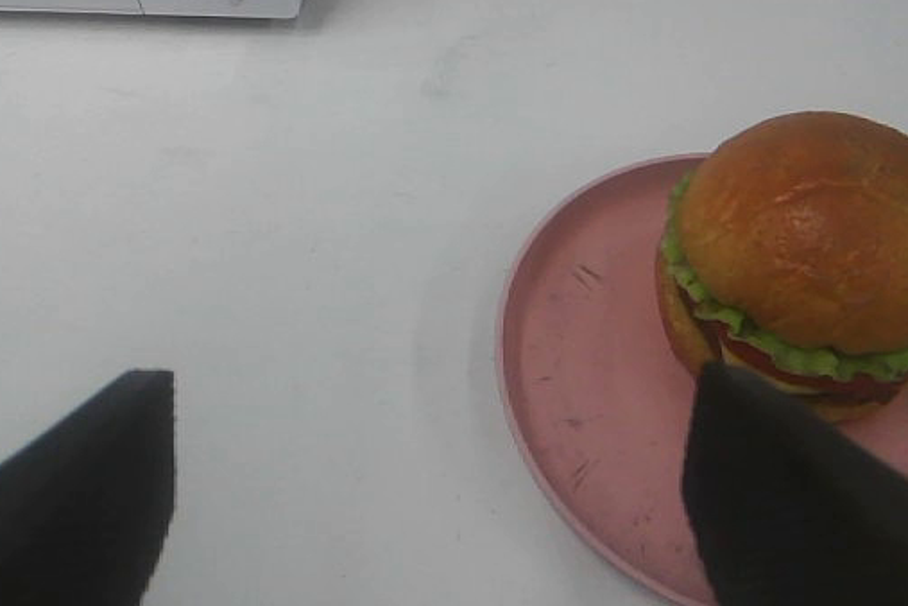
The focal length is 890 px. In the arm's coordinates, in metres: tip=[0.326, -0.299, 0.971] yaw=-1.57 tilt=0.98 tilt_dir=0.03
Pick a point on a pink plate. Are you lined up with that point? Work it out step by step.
Pink plate: at (593, 377)
Spot straight below the gripper: below the image
Offset right in the image ~ 0.066 m
Offset up in the image ~ 0.114 m
Image right, in the arm's axes = (cos(yaw), sin(yaw)) = (cos(-1.57), sin(-1.57)) = (0.001, -1.000)
Image up, in the arm's axes = (-sin(yaw), cos(yaw)) = (1.000, 0.001)
Move = offset right * image right + offset up * image up = 0.066 * (0.001, -1.000) + 0.114 * (1.000, 0.001) = (0.114, -0.066) m
Goal = tip + move = (0.326, -0.299) + (0.114, -0.066) = (0.440, -0.365) m
Distance to move = sqrt(0.114**2 + (-0.066)**2) = 0.132 m
Lined up (within 0.02 m)? 0.132 >= 0.02, so no
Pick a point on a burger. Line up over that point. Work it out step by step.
Burger: at (821, 260)
Spot straight below the gripper: below the image
Offset right in the image ~ 0.130 m
Offset up in the image ~ 0.115 m
Image right, in the arm's axes = (cos(yaw), sin(yaw)) = (cos(-1.57), sin(-1.57)) = (0.001, -1.000)
Image up, in the arm's axes = (-sin(yaw), cos(yaw)) = (1.000, 0.001)
Move = offset right * image right + offset up * image up = 0.130 * (0.001, -1.000) + 0.115 * (1.000, 0.001) = (0.115, -0.130) m
Goal = tip + move = (0.326, -0.299) + (0.115, -0.130) = (0.441, -0.429) m
Distance to move = sqrt(0.115**2 + (-0.130)**2) = 0.174 m
Lined up before moving (within 0.02 m)? 0.174 >= 0.02, so no
